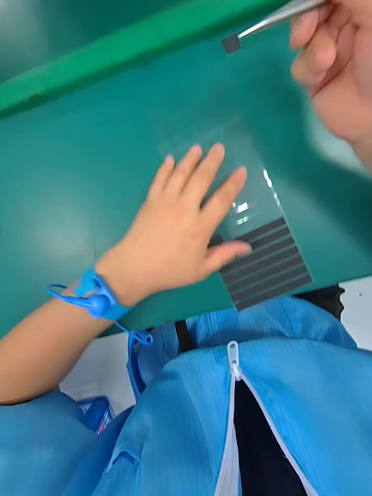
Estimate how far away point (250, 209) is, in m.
0.258
